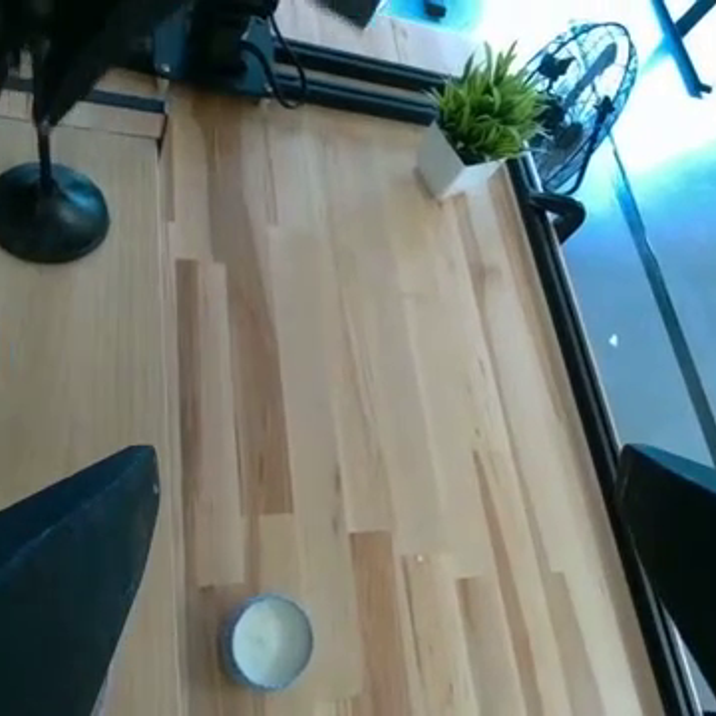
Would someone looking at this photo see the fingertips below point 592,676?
No.
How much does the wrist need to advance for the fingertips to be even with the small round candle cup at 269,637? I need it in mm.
254 millimeters.
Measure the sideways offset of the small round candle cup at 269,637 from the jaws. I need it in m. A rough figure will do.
Left 0.06 meters.
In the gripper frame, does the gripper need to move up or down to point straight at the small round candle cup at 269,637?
Down.
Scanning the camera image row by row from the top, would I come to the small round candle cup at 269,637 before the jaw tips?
No.
